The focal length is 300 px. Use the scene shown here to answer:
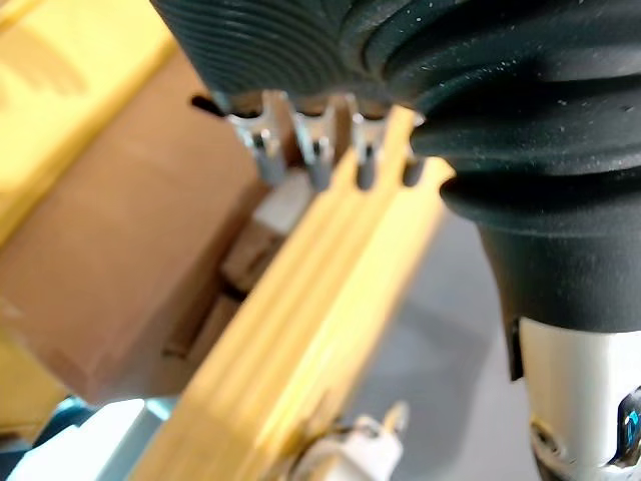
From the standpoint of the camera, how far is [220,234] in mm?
417

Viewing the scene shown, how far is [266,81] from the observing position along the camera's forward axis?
0.092m

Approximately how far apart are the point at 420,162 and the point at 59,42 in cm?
54.1

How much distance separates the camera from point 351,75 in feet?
0.277

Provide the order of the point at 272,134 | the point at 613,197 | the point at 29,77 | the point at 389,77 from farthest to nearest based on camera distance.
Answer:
the point at 29,77, the point at 272,134, the point at 389,77, the point at 613,197

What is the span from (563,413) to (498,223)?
5.7 centimetres

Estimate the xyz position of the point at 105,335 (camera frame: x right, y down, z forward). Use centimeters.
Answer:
(-28.3, 10.8, 38.1)

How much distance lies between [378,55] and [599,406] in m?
0.095

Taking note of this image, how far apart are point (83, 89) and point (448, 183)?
589 mm

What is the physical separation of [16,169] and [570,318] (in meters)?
0.620

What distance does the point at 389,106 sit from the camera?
103mm

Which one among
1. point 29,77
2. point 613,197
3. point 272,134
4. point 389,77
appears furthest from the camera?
point 29,77

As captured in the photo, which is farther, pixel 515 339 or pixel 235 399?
pixel 235 399

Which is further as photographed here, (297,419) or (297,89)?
(297,419)

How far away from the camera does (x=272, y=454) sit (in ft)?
0.552

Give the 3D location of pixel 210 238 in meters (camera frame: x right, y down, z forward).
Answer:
(-0.162, -0.014, 0.410)

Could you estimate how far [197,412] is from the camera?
0.568ft

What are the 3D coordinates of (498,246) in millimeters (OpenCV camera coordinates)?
(37, -1, 67)

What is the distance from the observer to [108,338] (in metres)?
0.380

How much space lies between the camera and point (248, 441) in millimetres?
163

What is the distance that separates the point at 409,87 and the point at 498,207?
33 mm

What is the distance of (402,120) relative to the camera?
21.9 cm

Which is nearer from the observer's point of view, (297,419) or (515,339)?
(515,339)
